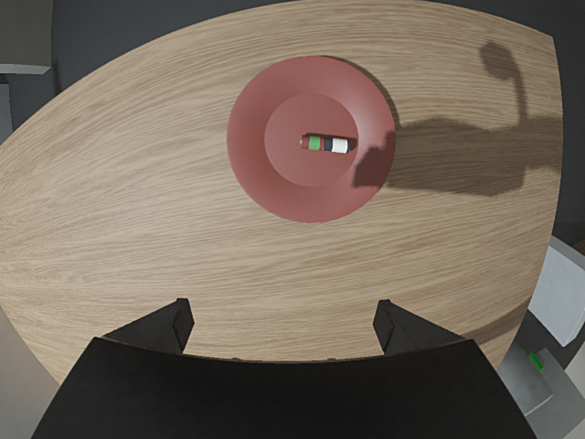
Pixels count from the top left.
Seen from the camera, the surface at (320, 85) lies at a depth of 23.5 centimetres.
Relative to the fingertips, the closer of the plate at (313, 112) and the battery is the battery.
The horizontal offset in the image from the tool tip to the surface at (467, 122) is 22.8 centimetres right.
Along the gripper's pointing direction, the surface at (247, 294) lies ahead of the fingertips by 17.2 centimetres.
Measured from the camera, the surface at (467, 122) is 24.9 centimetres away.
Centering the claw on the surface at (320, 85) means moving it 3.8 centimetres right and 14.3 centimetres up.
In the wrist view, the vertical jog that puts the tool tip in line with the surface at (467, 122) is 12.3 centimetres up.
